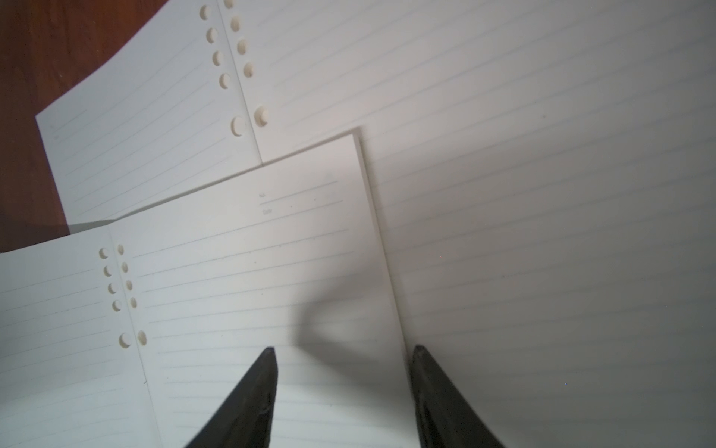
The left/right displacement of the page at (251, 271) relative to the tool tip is 0.045 m left.
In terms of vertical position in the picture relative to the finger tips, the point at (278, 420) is further down.
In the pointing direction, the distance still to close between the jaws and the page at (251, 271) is 0.029 m.
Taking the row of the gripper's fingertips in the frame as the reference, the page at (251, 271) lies above it.
